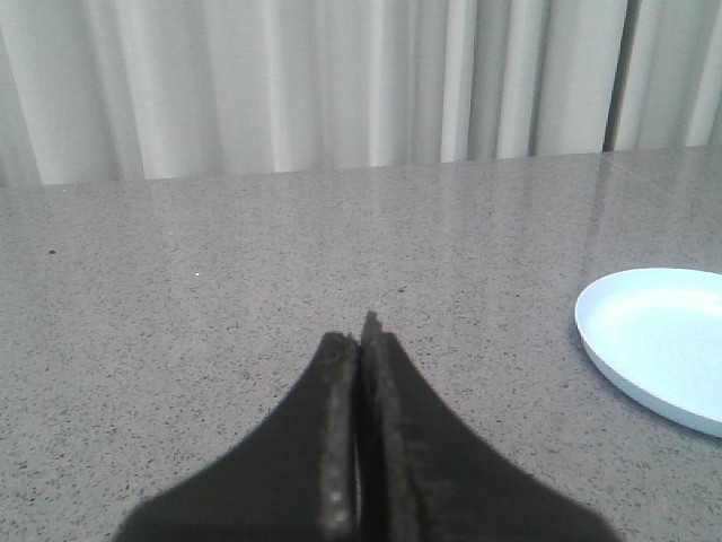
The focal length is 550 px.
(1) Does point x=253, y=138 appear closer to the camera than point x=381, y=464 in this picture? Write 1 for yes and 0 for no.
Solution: 0
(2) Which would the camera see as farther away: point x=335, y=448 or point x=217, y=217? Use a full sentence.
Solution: Seen from the camera, of point x=335, y=448 and point x=217, y=217 the further one is point x=217, y=217.
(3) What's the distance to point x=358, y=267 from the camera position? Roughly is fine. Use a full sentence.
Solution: Point x=358, y=267 sits 518 mm from the camera.
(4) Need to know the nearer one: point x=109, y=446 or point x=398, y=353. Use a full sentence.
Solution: Point x=109, y=446 and point x=398, y=353 differ in depth, and the closer of them is point x=398, y=353.
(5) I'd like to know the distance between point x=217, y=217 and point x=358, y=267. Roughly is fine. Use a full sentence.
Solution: The estimated distance from point x=358, y=267 to point x=217, y=217 is 205 mm.
